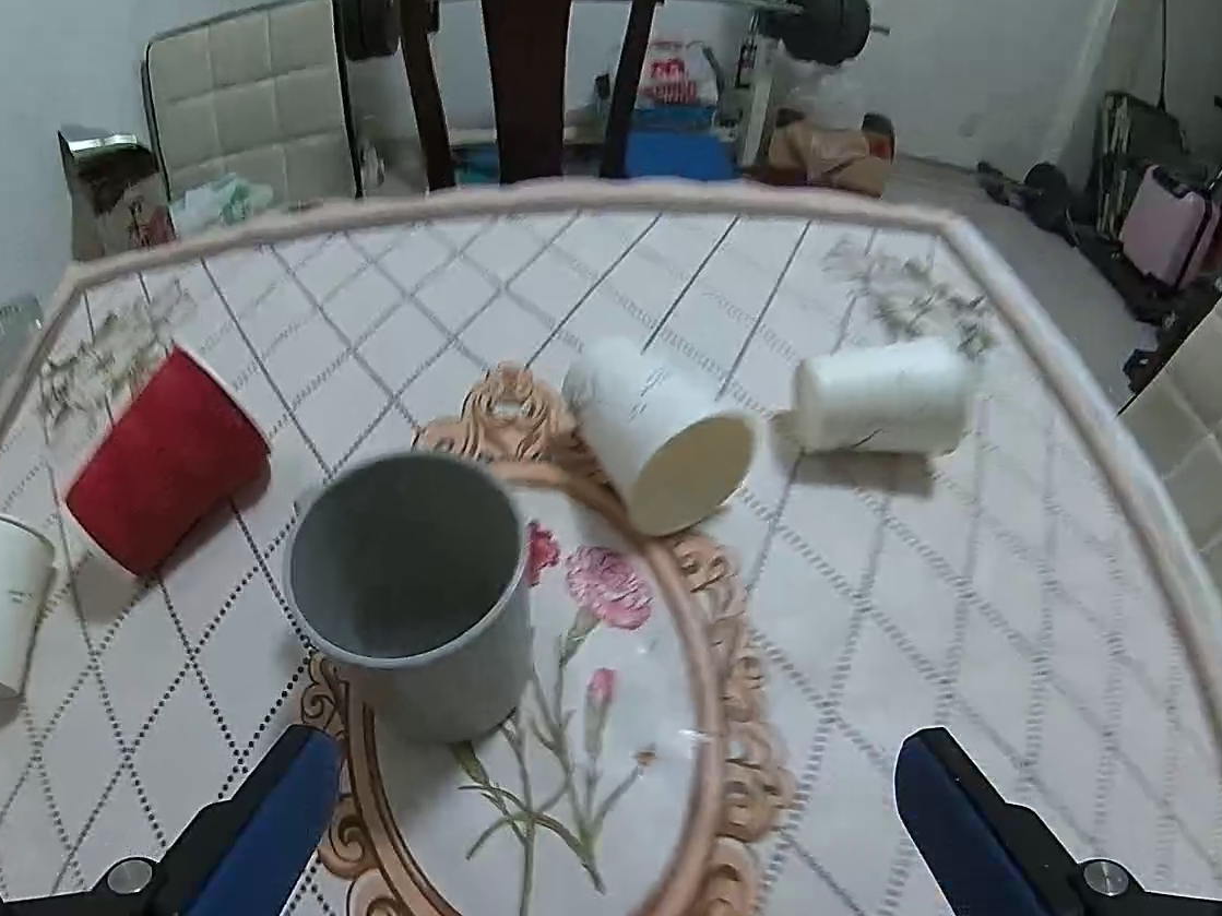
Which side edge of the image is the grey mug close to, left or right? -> Left
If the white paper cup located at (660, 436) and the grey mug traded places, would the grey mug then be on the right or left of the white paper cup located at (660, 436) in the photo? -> Right
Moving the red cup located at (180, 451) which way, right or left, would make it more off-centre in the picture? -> Left
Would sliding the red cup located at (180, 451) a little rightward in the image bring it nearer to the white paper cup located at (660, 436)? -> Yes
